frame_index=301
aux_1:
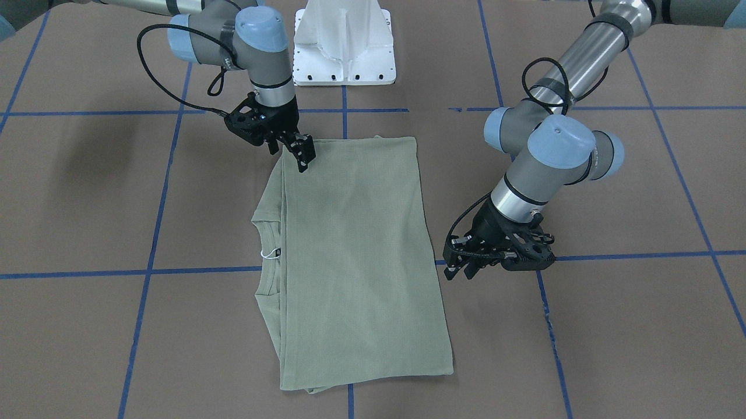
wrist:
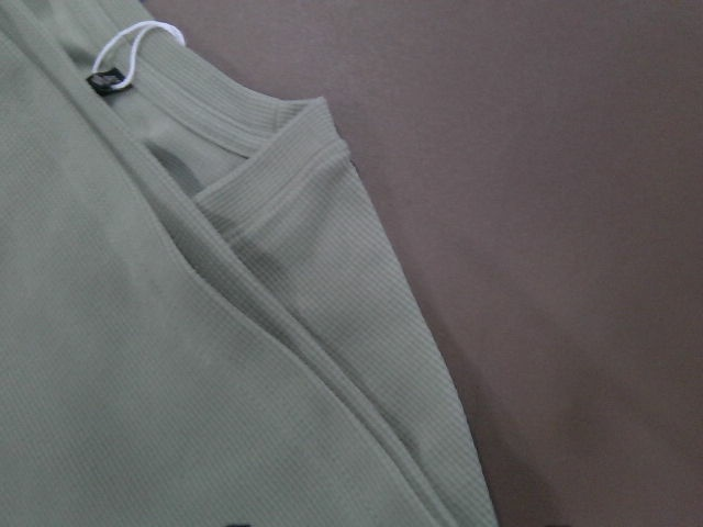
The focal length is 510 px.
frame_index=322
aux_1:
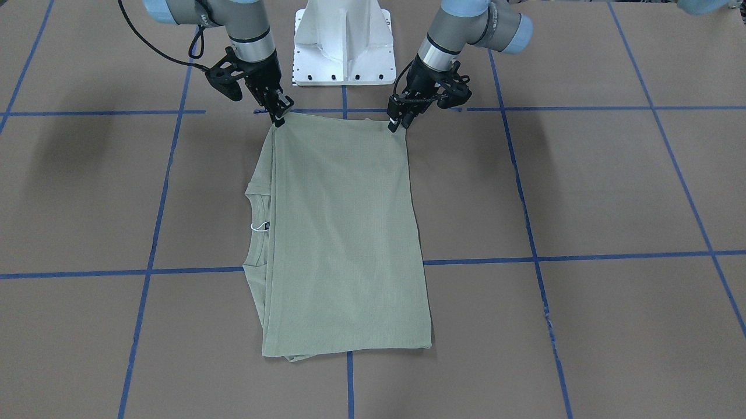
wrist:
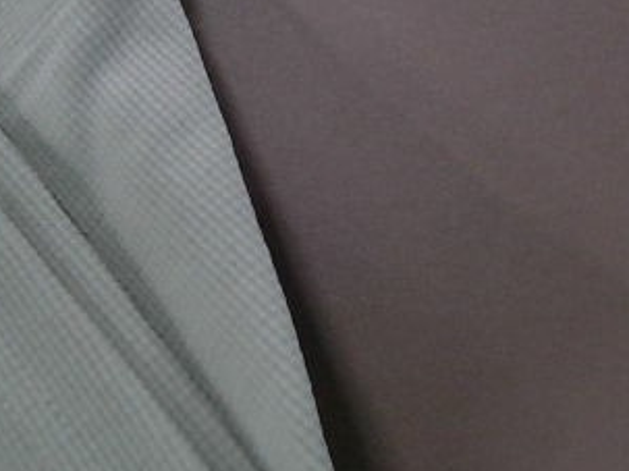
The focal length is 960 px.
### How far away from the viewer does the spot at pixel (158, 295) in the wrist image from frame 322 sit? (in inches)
7.7 in

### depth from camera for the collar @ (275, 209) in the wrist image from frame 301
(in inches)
7.5 in

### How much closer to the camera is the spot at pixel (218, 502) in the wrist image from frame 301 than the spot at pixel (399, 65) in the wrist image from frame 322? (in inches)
1.2 in

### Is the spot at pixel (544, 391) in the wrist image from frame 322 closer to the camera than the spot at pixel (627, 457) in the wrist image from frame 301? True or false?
false

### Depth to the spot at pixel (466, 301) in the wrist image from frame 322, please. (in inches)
8.0 in

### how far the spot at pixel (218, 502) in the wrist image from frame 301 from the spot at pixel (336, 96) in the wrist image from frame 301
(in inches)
6.1 in

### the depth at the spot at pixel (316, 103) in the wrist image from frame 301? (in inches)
7.6 in

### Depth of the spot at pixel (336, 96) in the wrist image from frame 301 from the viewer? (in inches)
7.8 in

